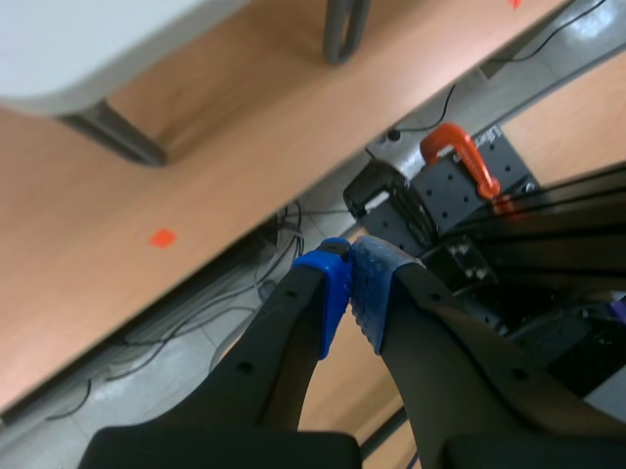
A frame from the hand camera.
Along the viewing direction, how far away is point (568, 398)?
Approximately 6.2cm.
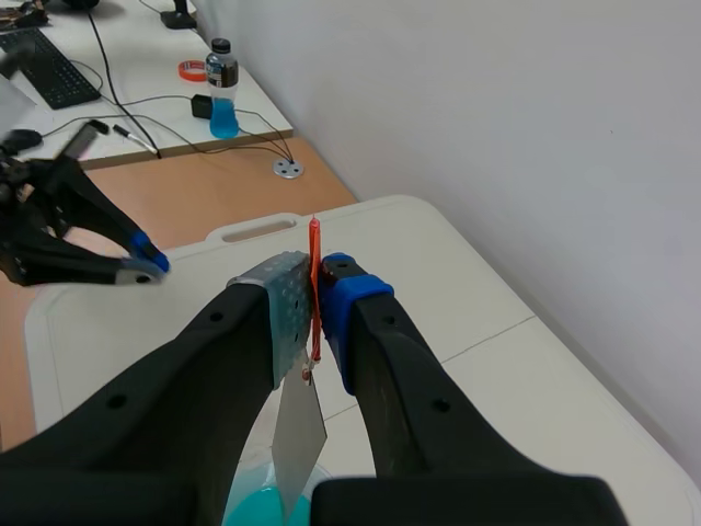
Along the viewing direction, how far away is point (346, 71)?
Approximately 89.7cm.
